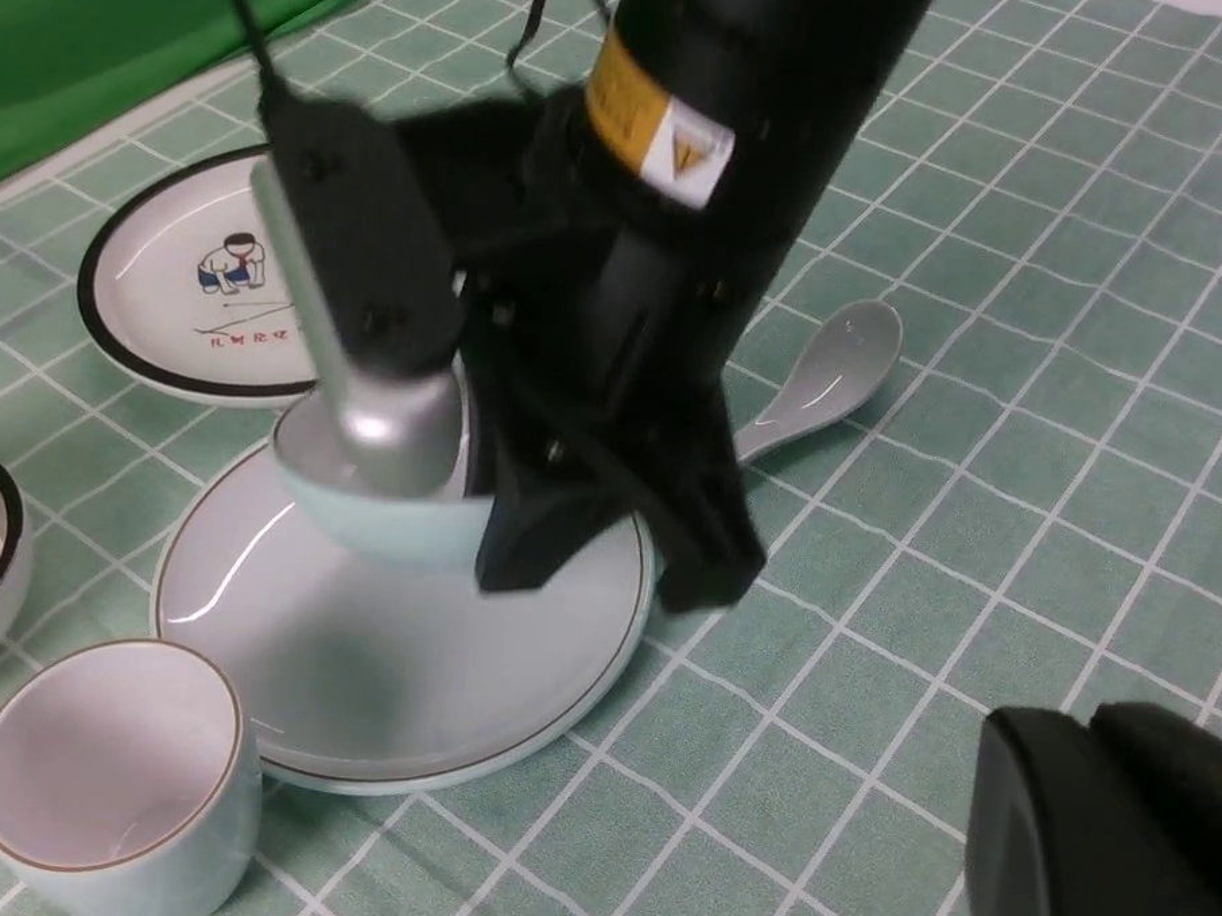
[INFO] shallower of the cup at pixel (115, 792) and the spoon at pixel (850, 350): The cup
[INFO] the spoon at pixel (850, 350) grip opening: 33 mm
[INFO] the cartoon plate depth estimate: 572 mm
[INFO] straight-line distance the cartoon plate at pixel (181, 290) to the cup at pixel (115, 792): 271 mm
